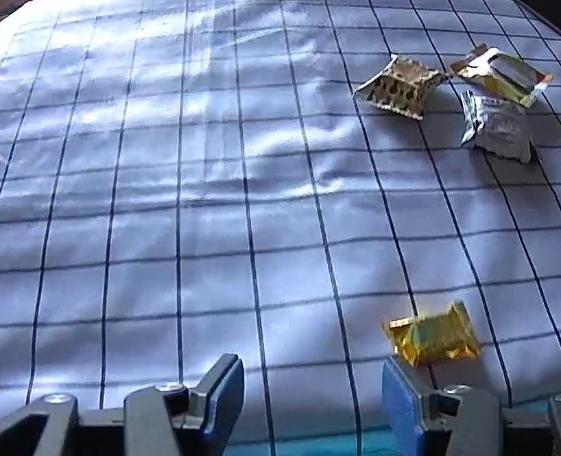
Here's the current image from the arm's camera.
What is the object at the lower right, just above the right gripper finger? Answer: It is a small, shiny gold wrapped packet that looks like a candy.
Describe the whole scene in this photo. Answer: A pale bluish-white cloth with dark crossing lines covers the surface. Three small shiny wrapped items lie together at the upper right, and a gold one lies by itself at the lower right. Two dark gripper fingers reach in from the bottom edge.
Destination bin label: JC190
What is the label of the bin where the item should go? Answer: The item should go in the bin labelled JC190.
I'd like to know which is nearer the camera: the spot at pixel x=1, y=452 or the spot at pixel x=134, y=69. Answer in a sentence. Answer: Out of the spot at pixel x=1, y=452 and the spot at pixel x=134, y=69, closest to the camera is the spot at pixel x=1, y=452.
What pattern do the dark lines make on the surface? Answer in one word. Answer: Grid
